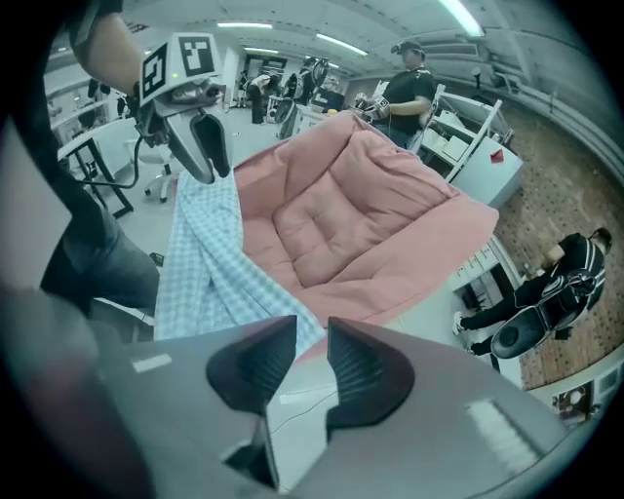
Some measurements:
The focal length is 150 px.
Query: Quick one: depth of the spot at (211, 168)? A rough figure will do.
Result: Depth: 16 centimeters.
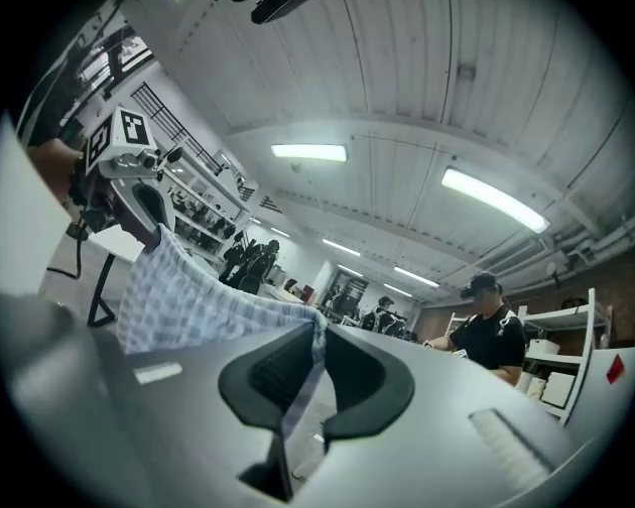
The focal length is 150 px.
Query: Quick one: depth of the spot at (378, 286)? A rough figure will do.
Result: Depth: 486 centimeters.
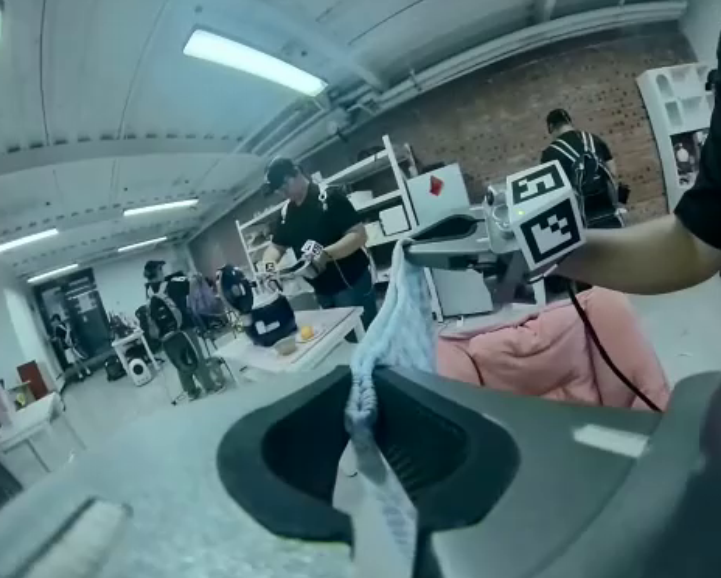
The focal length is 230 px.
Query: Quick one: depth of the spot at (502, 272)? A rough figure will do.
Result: Depth: 24 centimeters.
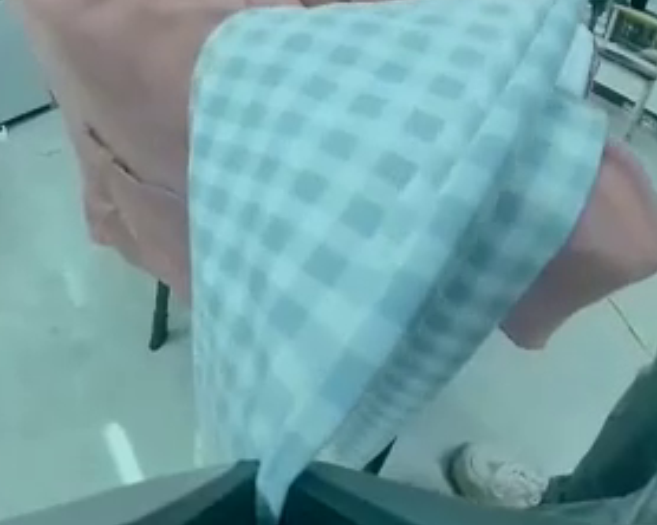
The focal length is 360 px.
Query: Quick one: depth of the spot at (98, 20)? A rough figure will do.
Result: Depth: 17 centimeters.
